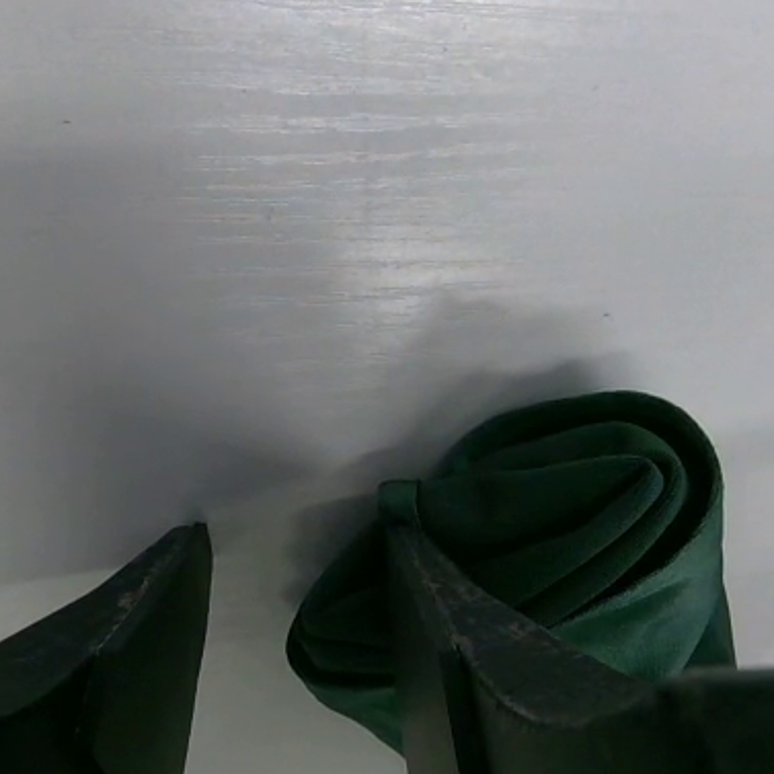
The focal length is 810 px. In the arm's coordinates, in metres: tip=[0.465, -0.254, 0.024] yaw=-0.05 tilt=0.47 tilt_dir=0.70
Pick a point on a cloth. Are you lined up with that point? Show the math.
Cloth: at (577, 506)
Spot straight below the gripper: (283, 516)
Offset right in the image ~ 0.051 m
Offset up in the image ~ 0.005 m
Image right, in the arm's axes = (cos(yaw), sin(yaw)) = (cos(-0.05), sin(-0.05)) = (0.999, -0.050)
Image up, in the arm's axes = (-sin(yaw), cos(yaw)) = (0.050, 0.999)
Move = offset right * image right + offset up * image up = 0.051 * (0.999, -0.050) + 0.005 * (0.050, 0.999) = (0.051, 0.002) m
New position = tip + move = (0.465, -0.254) + (0.051, 0.002) = (0.516, -0.252) m
Distance to move = sqrt(0.051**2 + 0.002**2) = 0.051 m
Lined up (within 0.02 m)? 0.051 >= 0.02, so no
